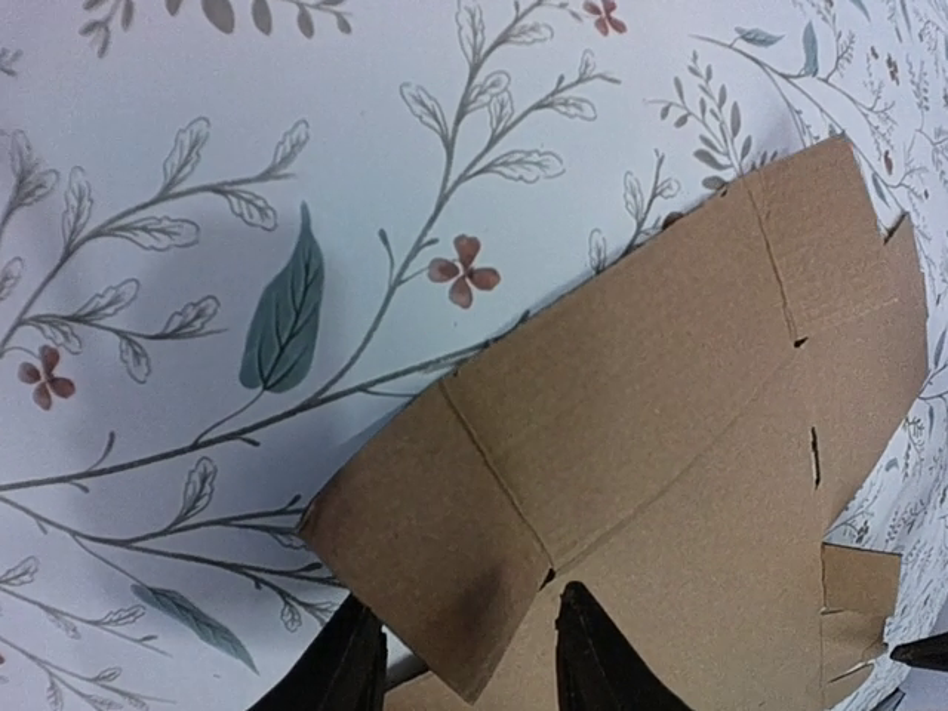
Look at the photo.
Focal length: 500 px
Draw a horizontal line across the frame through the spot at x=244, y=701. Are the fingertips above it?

Yes

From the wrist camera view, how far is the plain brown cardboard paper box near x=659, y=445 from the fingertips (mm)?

About 63 mm

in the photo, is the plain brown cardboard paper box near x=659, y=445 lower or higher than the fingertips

Higher

